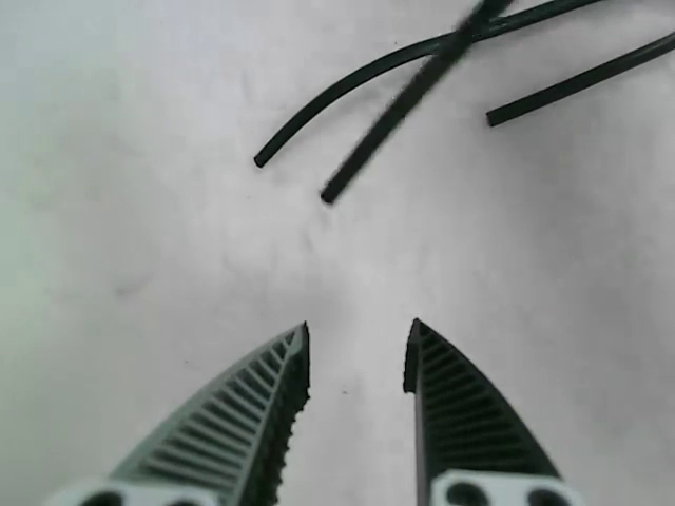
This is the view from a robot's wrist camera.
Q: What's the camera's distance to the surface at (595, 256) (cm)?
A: About 13.8 centimeters.
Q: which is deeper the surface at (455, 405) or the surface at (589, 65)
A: The surface at (589, 65).
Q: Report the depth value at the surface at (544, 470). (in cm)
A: About 8.4 centimeters.
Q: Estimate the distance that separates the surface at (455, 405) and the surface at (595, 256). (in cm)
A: About 7.1 centimeters.
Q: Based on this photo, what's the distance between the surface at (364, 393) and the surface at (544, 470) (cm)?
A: About 7.0 centimeters.
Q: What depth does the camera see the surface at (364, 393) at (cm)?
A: About 14.8 centimeters.
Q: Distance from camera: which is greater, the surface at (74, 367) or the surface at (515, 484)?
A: The surface at (74, 367).
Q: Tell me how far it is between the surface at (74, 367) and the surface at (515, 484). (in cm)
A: About 14.2 centimeters.
